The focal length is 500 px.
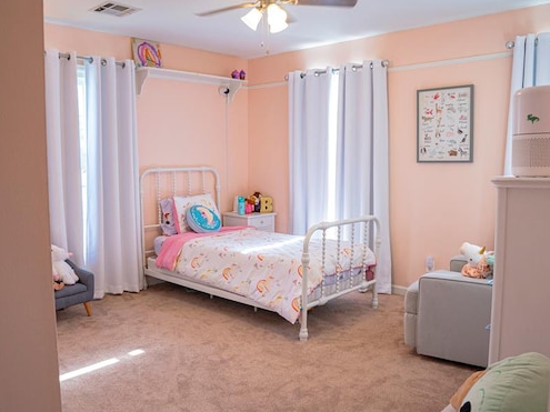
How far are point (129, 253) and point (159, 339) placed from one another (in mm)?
1497

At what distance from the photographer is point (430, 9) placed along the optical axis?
4142mm

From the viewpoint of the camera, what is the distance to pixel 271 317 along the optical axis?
421 centimetres

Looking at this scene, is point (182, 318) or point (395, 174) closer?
point (182, 318)

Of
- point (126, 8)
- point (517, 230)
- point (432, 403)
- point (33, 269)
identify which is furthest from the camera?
point (126, 8)

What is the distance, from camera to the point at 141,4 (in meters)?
3.89

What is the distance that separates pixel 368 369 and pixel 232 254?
4.97ft

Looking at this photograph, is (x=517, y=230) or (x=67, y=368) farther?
(x=67, y=368)

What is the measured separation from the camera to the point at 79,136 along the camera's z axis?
4496 mm

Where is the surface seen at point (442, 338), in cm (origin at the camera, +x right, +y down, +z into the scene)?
(107, 85, 325)

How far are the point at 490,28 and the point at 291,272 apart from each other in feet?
8.67

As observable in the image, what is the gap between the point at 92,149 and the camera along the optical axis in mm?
4647

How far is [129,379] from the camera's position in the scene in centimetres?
296

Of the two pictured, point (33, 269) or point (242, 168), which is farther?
point (242, 168)

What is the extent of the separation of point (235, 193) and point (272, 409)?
364 centimetres

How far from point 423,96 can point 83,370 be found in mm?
3659

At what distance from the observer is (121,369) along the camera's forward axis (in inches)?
122

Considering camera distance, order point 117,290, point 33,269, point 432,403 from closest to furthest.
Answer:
point 33,269
point 432,403
point 117,290

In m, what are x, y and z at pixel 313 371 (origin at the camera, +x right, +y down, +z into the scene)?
(0.24, 1.03, 3.13)

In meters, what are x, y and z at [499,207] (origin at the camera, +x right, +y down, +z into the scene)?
(0.84, 0.00, 1.93)

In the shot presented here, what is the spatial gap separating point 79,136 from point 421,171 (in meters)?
3.19

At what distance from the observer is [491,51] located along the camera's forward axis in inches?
170

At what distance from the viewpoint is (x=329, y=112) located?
529cm
